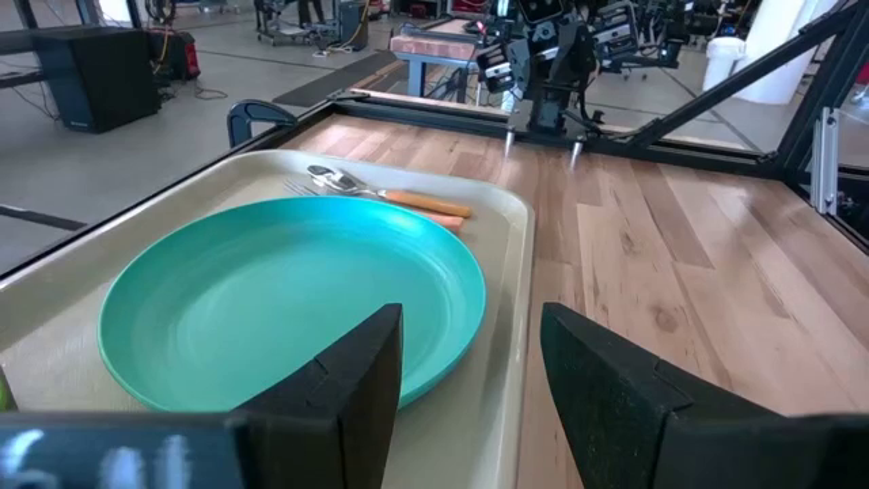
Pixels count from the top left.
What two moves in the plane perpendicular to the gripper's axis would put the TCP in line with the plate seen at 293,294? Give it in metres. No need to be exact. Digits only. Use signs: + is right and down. -0.12, 0.09
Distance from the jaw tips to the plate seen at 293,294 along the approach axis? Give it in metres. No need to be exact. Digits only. 0.21
